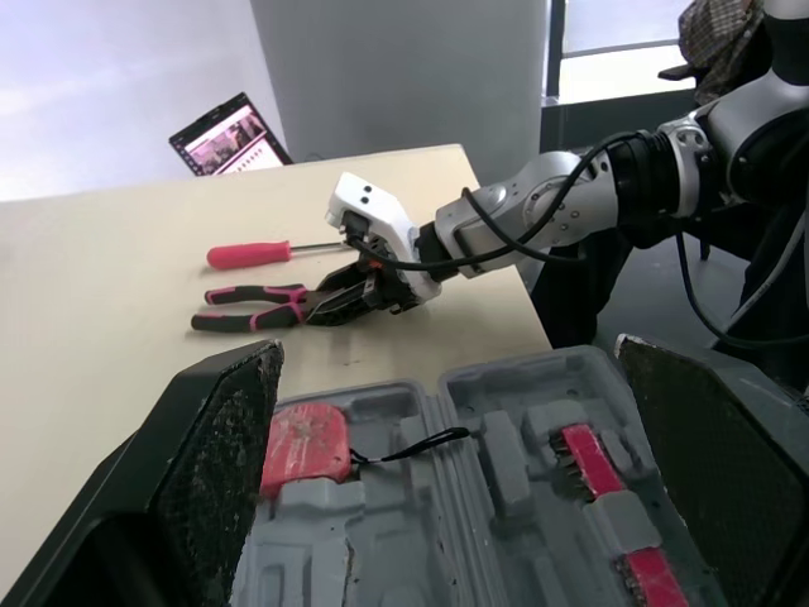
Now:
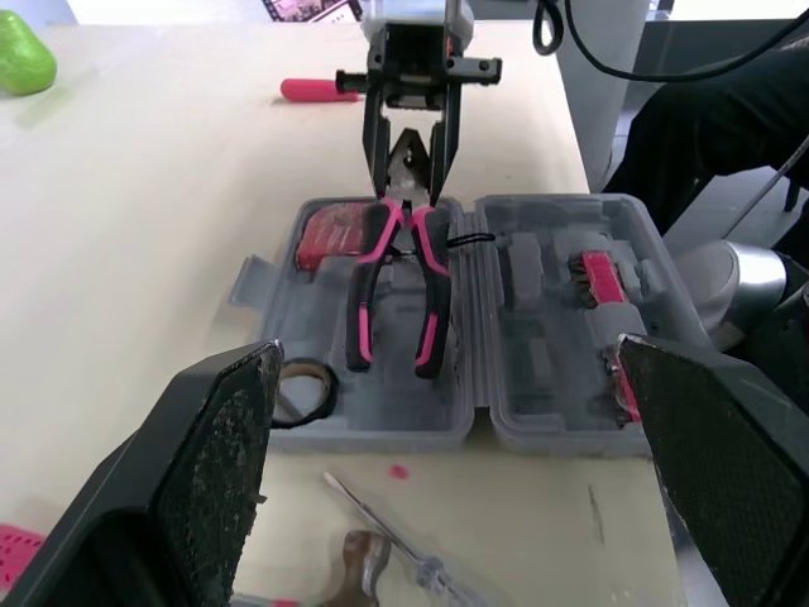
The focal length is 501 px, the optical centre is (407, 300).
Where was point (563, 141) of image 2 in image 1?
[506, 279]
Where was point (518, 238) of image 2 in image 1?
[491, 420]
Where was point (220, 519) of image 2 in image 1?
on the gripper
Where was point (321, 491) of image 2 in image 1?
out of view
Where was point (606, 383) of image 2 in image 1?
[628, 603]
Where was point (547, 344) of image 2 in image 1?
[553, 560]
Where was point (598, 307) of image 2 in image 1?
[597, 502]
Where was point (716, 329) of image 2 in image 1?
hidden
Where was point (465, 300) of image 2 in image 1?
[452, 519]
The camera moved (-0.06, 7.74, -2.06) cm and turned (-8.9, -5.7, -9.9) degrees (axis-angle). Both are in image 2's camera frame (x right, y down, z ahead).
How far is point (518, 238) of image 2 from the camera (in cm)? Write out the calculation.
Match in image 1: (491, 420)
Lens distortion: small
Corrected for the turn = (491, 420) rotated by (8.9, 5.7, 9.9) degrees = (525, 359)
Parallax in y = 359 - 238 = 121 px
Pixels from centre = 359 - 300 = 59 px
Depth = (focal length * move down - pixels from centre * move ahead) / parallax = (501 * 7.74 - 59 * (-2.06)) / 121 = (3877.74 - (-121.54)) / 121 = 3999.28 / 121 = 33.1 cm
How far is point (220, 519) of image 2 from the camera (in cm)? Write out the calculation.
Match in image 1: it moves with the camera, so can't triangulate
Estimated depth: about 7.0 cm
